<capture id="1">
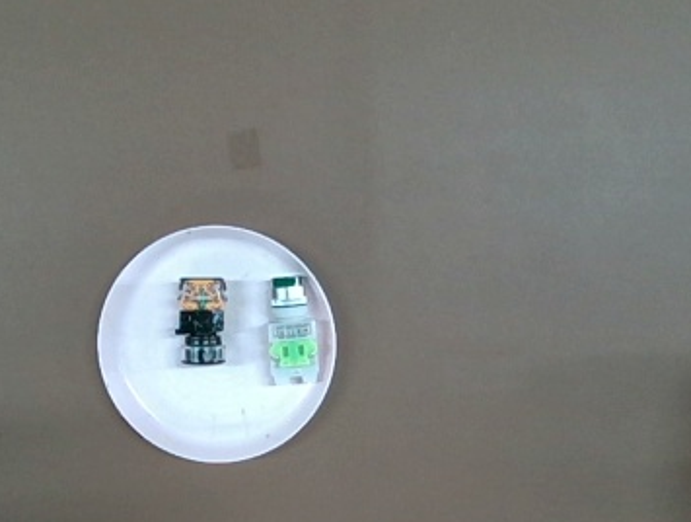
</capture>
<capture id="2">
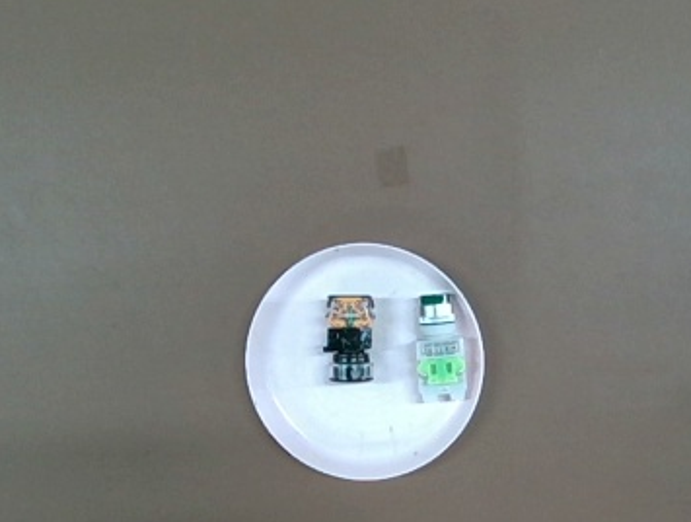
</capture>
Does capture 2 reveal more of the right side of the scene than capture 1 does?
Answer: No.
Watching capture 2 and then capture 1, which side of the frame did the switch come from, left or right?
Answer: Right.
